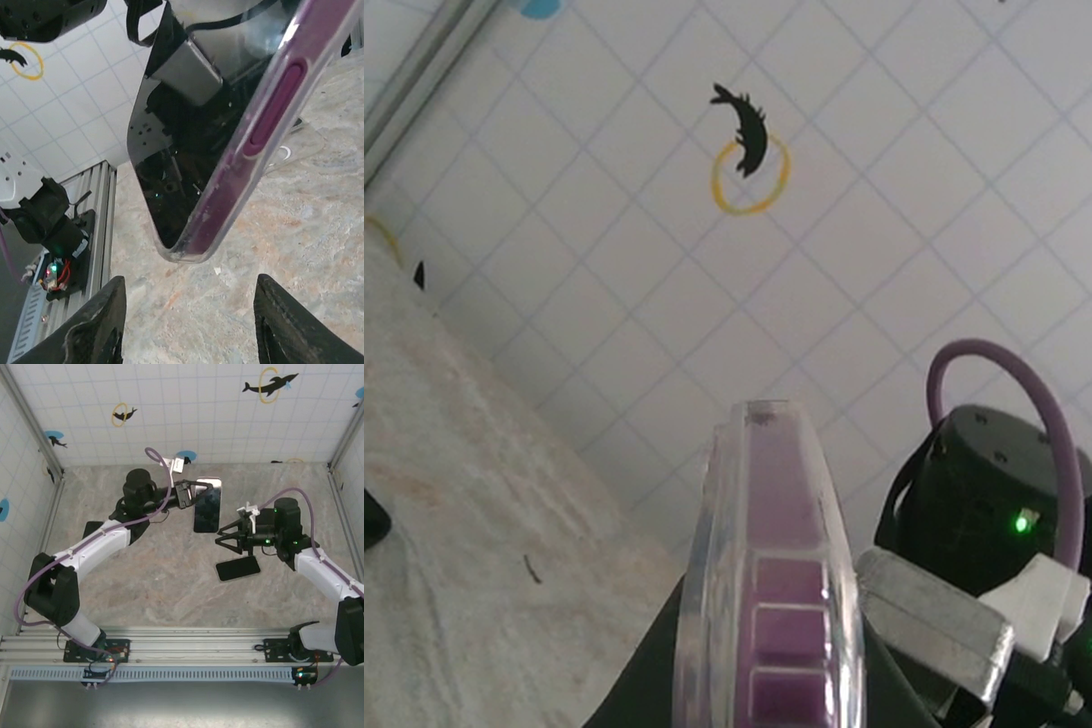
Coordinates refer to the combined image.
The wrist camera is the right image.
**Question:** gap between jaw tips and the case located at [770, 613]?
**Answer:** about 33 mm

